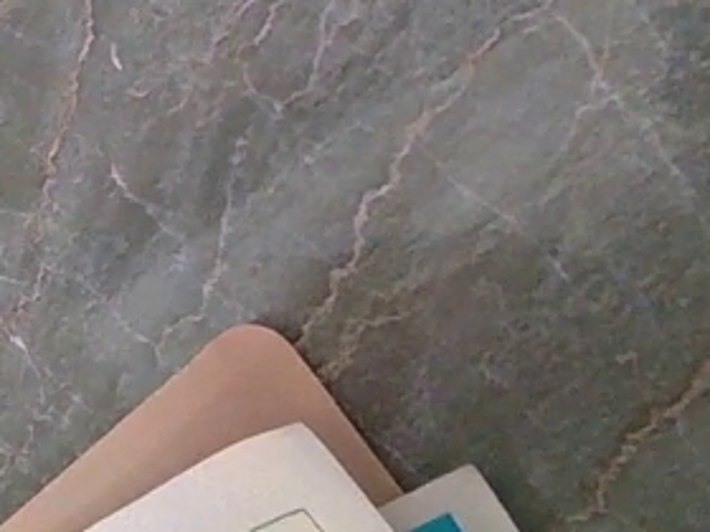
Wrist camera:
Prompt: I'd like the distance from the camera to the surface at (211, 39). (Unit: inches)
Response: 4.2 inches

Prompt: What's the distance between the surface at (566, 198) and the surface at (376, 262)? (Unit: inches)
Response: 0.8 inches

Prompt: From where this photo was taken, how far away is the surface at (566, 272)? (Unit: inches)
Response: 3.8 inches

